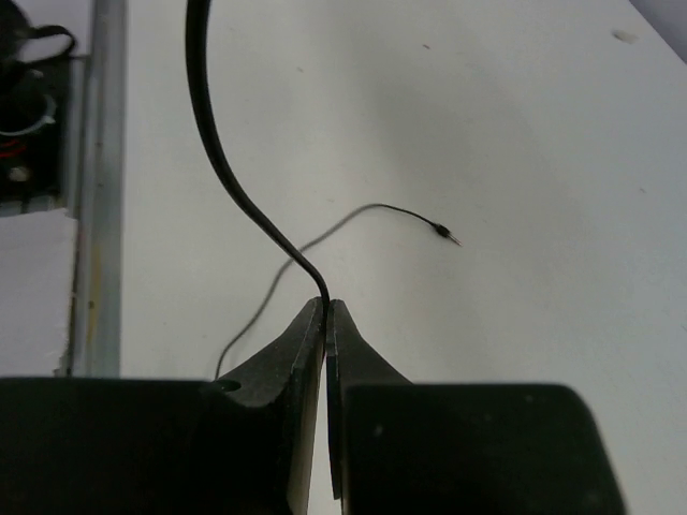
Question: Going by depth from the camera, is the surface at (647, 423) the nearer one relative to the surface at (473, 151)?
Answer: Yep

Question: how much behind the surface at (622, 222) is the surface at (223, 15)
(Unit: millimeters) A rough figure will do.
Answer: 145

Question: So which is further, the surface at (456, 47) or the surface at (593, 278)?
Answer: surface at (456, 47)

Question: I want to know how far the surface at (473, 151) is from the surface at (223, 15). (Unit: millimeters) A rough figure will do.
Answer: 388

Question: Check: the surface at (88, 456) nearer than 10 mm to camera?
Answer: Nope

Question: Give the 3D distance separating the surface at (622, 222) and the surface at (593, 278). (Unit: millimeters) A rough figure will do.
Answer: 79

